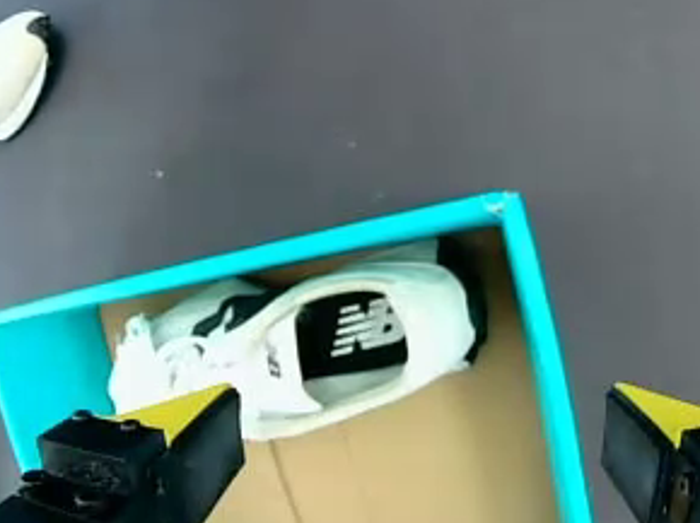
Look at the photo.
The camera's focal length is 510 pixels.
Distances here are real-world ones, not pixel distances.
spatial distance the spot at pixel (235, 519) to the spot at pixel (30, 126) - 0.439 m
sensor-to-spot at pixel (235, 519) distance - 0.412 m
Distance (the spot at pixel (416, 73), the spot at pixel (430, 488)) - 0.312 m
